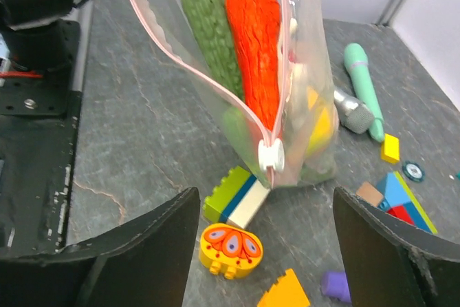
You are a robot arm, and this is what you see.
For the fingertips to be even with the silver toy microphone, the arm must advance 26 centimeters.
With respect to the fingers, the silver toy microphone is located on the right.
